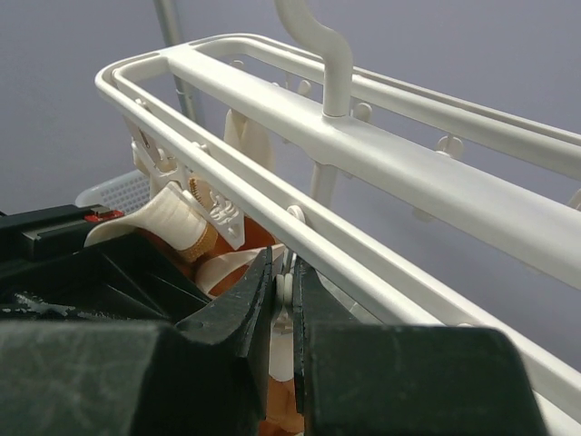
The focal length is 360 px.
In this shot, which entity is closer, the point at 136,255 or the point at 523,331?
the point at 136,255

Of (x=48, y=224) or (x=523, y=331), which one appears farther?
(x=523, y=331)

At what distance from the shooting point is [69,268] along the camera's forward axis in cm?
15.1

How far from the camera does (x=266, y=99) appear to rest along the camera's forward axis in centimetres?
18.9

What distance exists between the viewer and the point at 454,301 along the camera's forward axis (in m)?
0.094

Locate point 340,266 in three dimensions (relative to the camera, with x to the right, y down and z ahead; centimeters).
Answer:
(1.3, 1.5, 11.0)

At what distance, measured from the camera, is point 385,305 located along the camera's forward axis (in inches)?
3.91

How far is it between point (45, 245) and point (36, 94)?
2.133 feet

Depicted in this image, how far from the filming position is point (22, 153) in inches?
25.93

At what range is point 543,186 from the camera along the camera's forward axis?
14.94 inches

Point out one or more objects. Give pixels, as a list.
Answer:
- small white clip (284, 287)
- hanger (381, 153)

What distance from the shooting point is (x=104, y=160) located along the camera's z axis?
2.530 ft

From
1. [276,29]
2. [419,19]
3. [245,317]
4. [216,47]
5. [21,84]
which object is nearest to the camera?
[245,317]

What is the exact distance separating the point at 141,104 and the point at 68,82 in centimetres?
59.3

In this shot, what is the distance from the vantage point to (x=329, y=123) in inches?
6.51

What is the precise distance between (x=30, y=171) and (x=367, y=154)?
76.3 cm

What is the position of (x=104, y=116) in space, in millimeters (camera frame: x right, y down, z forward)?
(-397, -205, 730)
